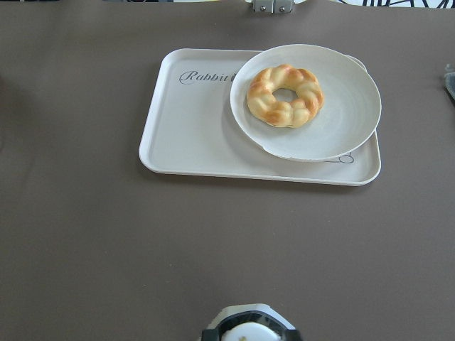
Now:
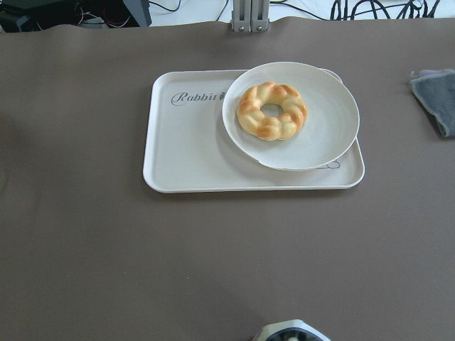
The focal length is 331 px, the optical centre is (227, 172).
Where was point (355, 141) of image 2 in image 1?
[374, 134]
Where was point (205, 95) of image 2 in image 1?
[216, 75]
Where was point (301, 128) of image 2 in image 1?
[315, 116]
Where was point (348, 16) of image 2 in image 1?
[382, 5]
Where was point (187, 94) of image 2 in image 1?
[197, 73]
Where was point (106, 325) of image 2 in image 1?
[80, 304]
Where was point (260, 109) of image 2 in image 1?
[272, 93]
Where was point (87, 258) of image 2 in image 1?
[71, 233]
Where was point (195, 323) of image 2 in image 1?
[174, 314]
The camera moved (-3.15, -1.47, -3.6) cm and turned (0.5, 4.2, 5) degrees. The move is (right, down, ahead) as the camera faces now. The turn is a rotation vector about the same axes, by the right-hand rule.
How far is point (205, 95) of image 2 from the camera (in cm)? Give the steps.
Match in image 1: (216, 75)
Lens distortion: small
Corrected for the turn = (216, 75) rotated by (-0.5, -4.2, -5) degrees = (183, 80)
Disparity in x = 183 − 205 = -22 px
Pixels from centre = 183 − 227 = -44 px
Depth = (focal length × move right − pixels from centre × move ahead) / disparity = (331 × (-3.15) − (-44) × (-3.6)) / (-22) = (-1042.65 − 158.4) / (-22) = -1201.05 / (-22) = 54.6 cm
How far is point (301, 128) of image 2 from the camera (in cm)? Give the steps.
Match in image 1: (315, 116)
Lens distortion: small
Corrected for the turn = (315, 116) rotated by (-0.5, -4.2, -5) degrees = (284, 114)
Disparity in x = 284 − 301 = -17 px
Pixels from centre = 284 − 227 = 57 px
Depth = (focal length × move right − pixels from centre × move ahead) / disparity = (331 × (-3.15) − 57 × (-3.6)) / (-17) = (-1042.65 − (-205.2)) / (-17) = -837.45 / (-17) = 49.3 cm
